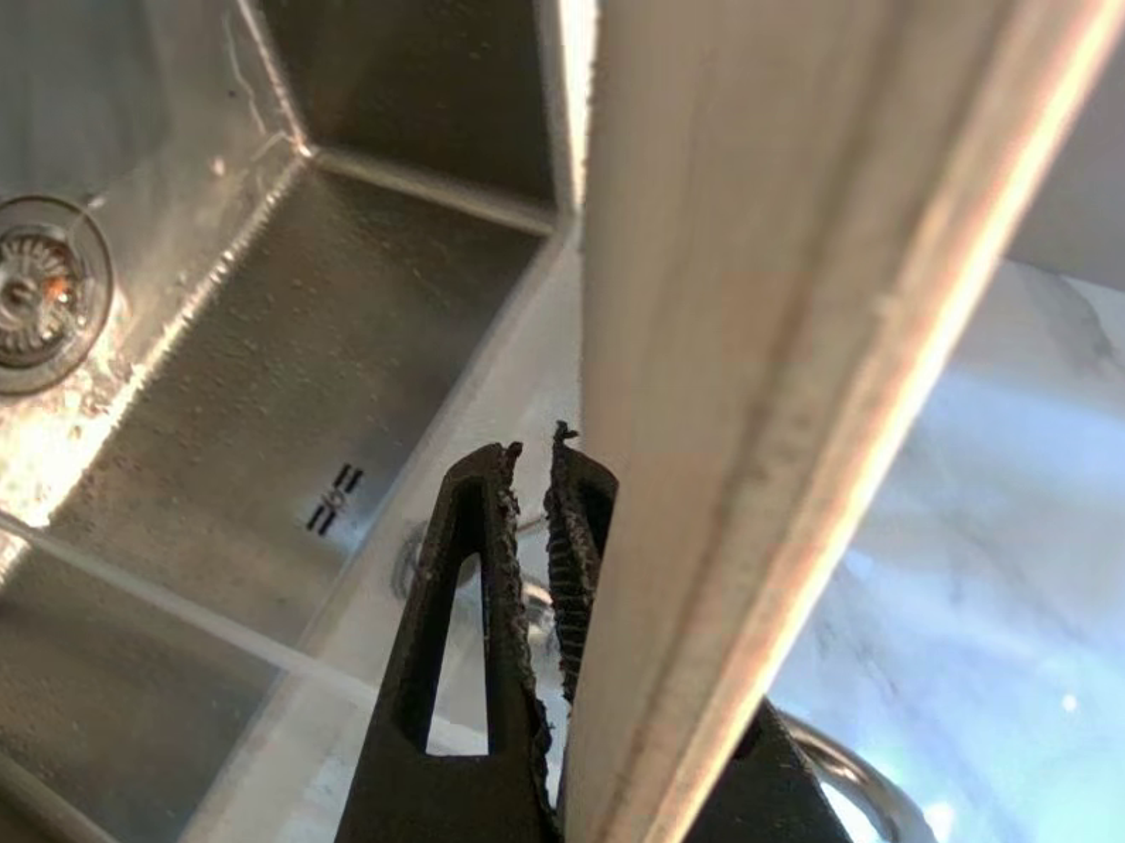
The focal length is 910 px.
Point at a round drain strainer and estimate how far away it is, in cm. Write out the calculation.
Position in the image: (26, 280)
Opposite edges: (25, 198), (25, 392)
Span in pixels = 392 - 198 = 194 px
Physical span ≈ 10.7 cm
Depth = focal length * physical span / span in pixels = 910 * 10.7 / 194 = 50.2 cm
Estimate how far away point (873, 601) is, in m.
0.604
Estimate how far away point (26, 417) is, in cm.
52.5
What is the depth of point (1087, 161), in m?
0.601
